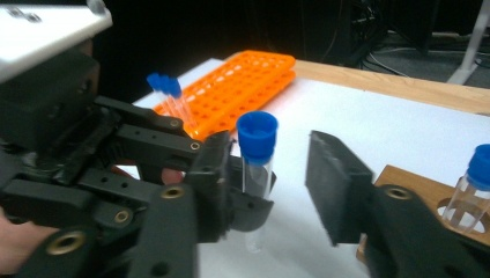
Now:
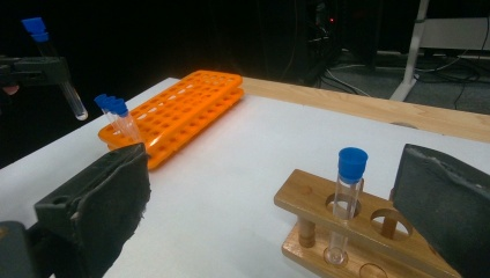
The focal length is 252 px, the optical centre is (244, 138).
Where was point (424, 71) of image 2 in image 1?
[487, 55]
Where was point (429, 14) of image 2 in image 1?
out of view
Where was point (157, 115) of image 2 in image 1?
[206, 97]
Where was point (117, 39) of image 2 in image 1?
[156, 21]
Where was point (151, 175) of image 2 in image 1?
hidden
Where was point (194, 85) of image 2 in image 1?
[242, 66]
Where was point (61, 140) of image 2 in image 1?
hidden
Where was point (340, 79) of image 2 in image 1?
[384, 64]
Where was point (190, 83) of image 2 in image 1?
[237, 65]
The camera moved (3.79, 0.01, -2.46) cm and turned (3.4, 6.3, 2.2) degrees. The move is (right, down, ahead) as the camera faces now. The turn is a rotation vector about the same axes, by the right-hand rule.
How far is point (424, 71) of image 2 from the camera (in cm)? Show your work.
In image 1: (487, 55)
Lens distortion: small
Without the rotation = (487, 55) rotated by (-3.4, -6.3, -2.2) degrees = (432, 70)
Parallax in x = 432 - 424 = 8 px, too small to triangulate
Estimated depth ~ 161.6 cm
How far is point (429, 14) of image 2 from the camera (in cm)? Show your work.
In image 1: out of view, so can't triangulate
Estimated depth ~ 147.1 cm
